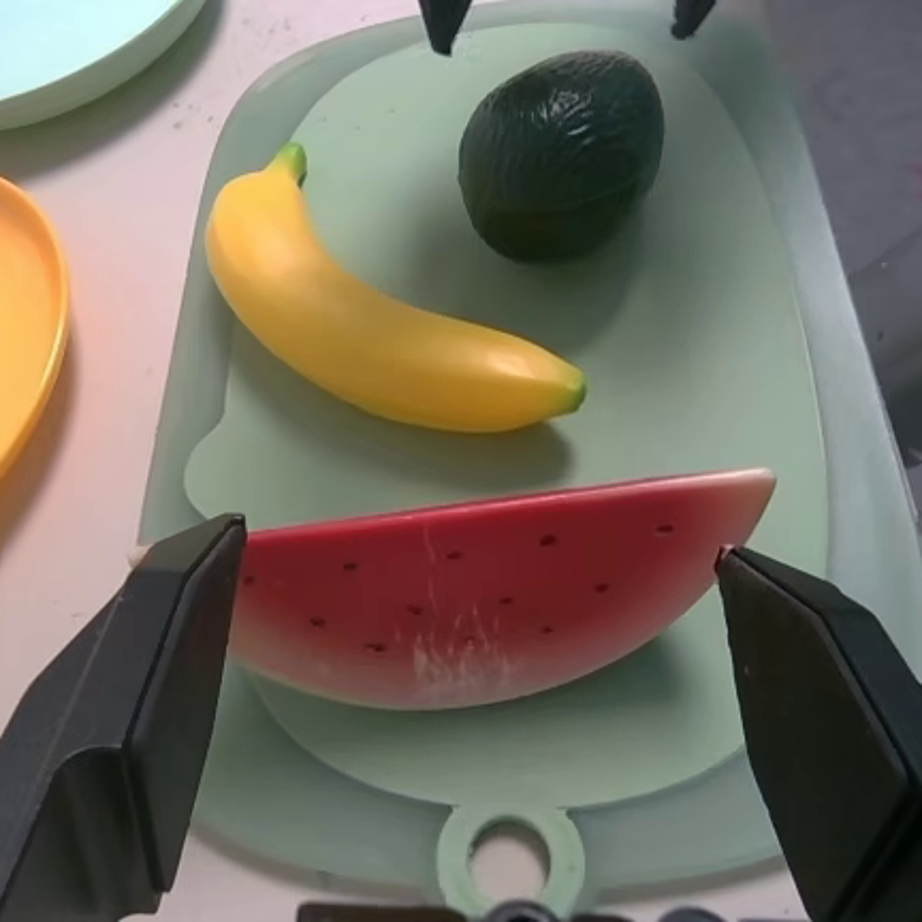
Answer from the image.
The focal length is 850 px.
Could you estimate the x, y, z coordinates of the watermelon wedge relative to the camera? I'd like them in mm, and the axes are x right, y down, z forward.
(12, 17, 163)

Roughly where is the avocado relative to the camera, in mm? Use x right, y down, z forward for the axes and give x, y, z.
(40, -98, 224)

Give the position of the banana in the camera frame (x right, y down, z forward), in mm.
(-1, -39, 219)

